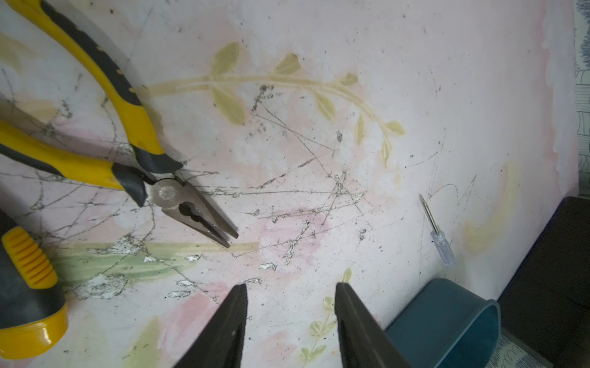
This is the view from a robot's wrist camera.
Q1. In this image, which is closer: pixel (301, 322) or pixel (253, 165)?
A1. pixel (253, 165)

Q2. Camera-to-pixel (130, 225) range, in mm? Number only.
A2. 139

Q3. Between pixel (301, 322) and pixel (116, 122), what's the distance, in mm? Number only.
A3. 237

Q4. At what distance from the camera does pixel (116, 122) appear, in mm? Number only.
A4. 123

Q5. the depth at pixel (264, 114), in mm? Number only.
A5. 158

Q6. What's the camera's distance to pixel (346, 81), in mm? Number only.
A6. 179

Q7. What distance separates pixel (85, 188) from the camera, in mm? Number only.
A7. 124

